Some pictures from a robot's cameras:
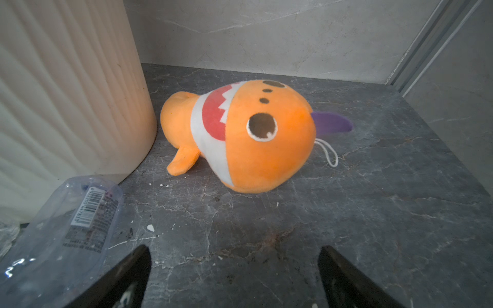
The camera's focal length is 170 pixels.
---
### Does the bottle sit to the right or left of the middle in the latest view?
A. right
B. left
B

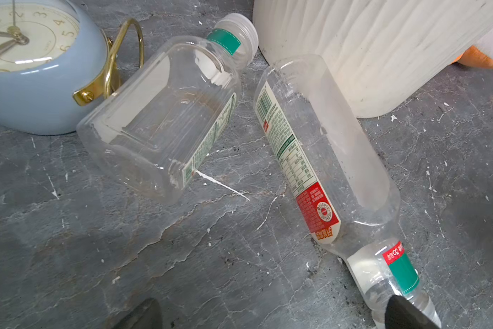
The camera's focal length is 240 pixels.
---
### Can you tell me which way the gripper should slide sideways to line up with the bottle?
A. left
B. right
B

